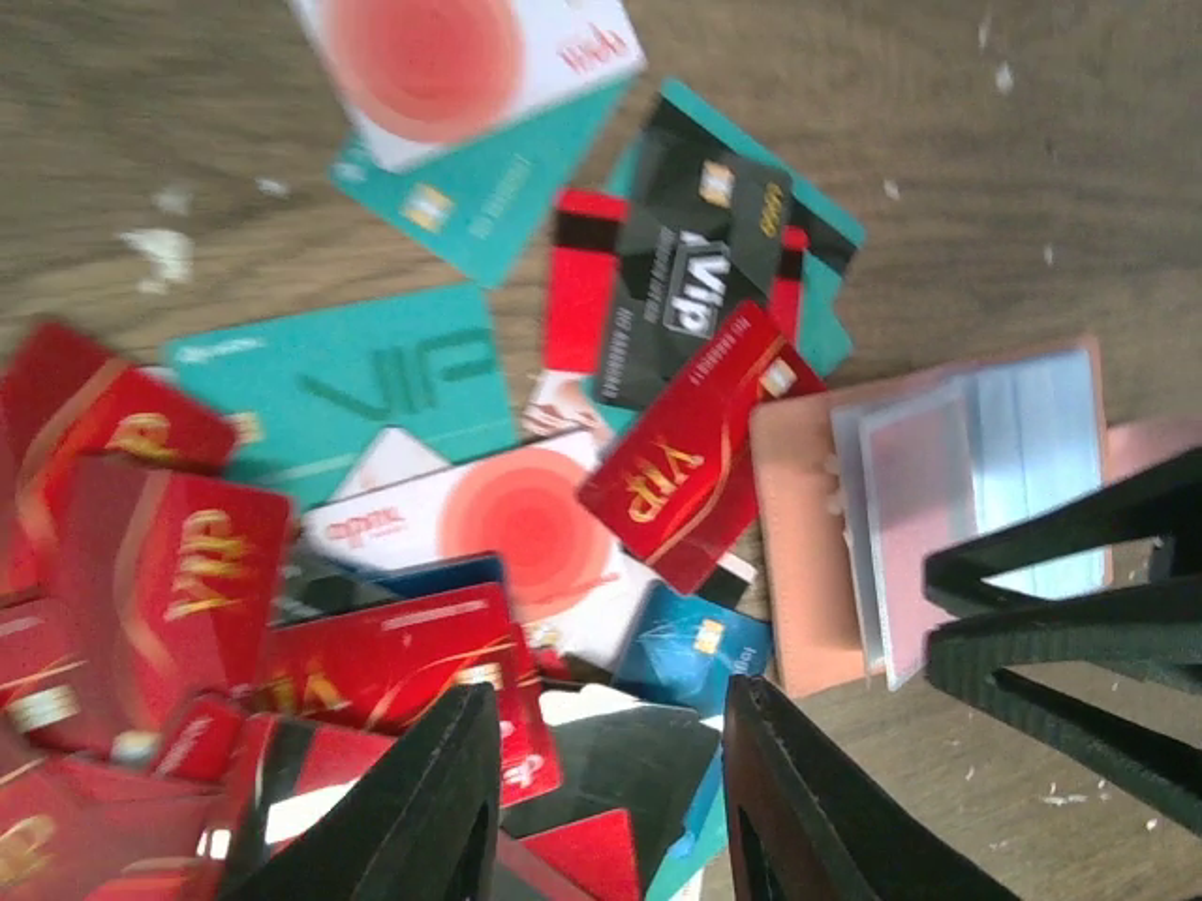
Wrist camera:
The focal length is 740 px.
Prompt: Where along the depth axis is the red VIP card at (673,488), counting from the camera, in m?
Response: 0.237 m

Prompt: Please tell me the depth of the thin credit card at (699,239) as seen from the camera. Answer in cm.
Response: 23.1 cm

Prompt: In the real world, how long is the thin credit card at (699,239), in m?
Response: 0.076 m

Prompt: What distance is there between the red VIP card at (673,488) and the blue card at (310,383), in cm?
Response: 11.3 cm

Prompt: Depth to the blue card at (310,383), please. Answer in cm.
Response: 20.2 cm

